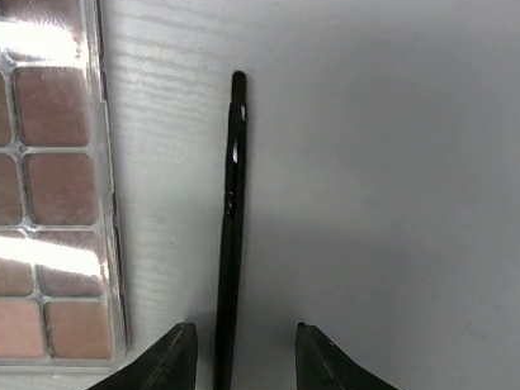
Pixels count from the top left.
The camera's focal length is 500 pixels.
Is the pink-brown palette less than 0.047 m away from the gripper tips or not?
No
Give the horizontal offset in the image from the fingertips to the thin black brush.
0.006 m to the left
